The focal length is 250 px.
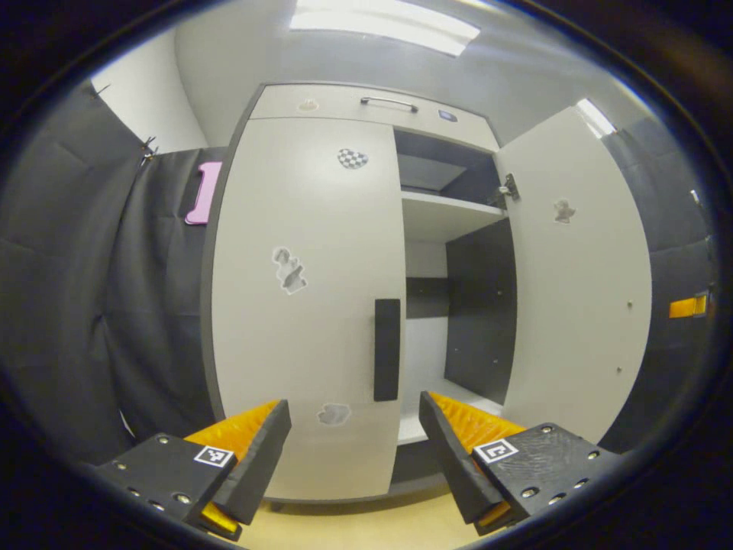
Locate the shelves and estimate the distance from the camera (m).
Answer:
(446, 214), 0.421 m

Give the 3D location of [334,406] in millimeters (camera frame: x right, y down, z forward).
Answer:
(-38, 192, 269)

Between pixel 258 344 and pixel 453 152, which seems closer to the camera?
pixel 258 344

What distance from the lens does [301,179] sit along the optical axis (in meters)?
0.29

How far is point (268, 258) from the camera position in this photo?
273 millimetres

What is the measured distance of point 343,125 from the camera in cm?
32.3

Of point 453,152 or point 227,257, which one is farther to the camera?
point 453,152

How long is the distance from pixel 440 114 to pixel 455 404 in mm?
542

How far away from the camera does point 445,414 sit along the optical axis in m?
0.11

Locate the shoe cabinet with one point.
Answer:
(351, 99)

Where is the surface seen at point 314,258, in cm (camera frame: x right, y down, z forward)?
(-6.1, -2.2, 28.6)

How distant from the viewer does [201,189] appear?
67.8 cm

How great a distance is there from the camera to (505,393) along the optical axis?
377mm

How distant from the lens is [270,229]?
27.7cm

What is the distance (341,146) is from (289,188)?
0.11 metres

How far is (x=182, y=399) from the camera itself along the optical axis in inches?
20.66

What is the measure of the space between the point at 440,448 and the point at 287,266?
10.08 inches

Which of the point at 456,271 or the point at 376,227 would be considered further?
the point at 456,271

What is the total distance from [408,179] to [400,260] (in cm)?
38.3
